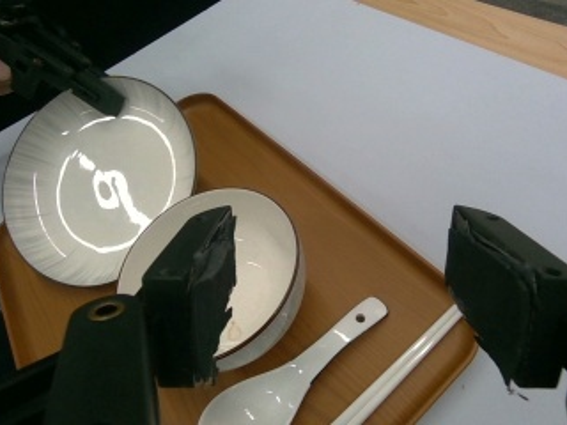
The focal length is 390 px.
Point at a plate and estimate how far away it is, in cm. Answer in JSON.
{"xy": [100, 172], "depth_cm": 34.7}
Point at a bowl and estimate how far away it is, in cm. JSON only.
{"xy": [270, 287], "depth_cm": 23.6}
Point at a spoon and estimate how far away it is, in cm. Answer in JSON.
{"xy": [261, 401], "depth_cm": 22.6}
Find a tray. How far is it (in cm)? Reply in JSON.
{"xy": [364, 264], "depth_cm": 27.6}
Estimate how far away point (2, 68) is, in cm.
29.9
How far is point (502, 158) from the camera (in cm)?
30.6
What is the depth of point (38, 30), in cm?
32.7
